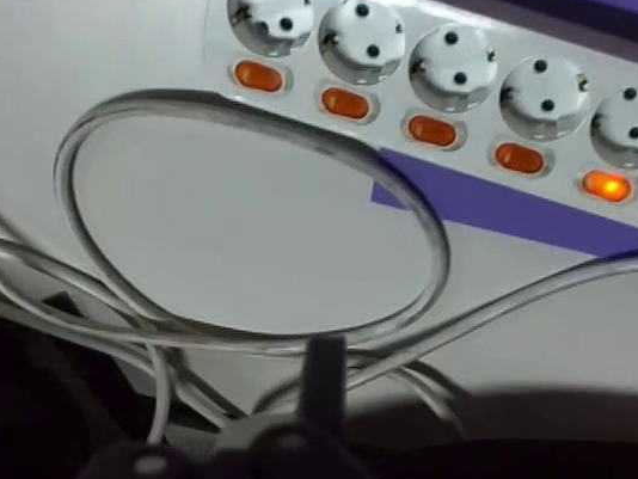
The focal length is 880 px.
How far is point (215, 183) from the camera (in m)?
0.480
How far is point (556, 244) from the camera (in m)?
0.462
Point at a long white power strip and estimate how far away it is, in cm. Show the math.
Pixel: (620, 130)
Edges: (523, 192), (575, 26)
Apparent span = sqrt((575 - 523)^2 + (192 - 26)^2) = 174 px
Real span: about 7.7 cm
Distance from the camera = focal length * real span / apparent span = 880 * 7.7 / 174 = 38.9 cm
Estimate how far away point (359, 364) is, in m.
0.527
